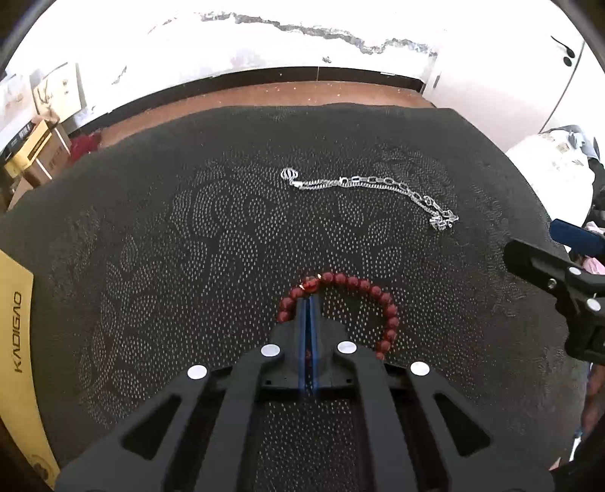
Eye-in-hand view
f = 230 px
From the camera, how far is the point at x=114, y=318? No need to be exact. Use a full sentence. The point at x=114, y=318 sits 11 centimeters from the camera.
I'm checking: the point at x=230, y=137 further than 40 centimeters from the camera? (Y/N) N
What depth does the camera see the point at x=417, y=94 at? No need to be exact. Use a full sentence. From where the picture was taken, the point at x=417, y=94 is about 127 centimeters away.
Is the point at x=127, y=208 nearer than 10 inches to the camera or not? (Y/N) Y
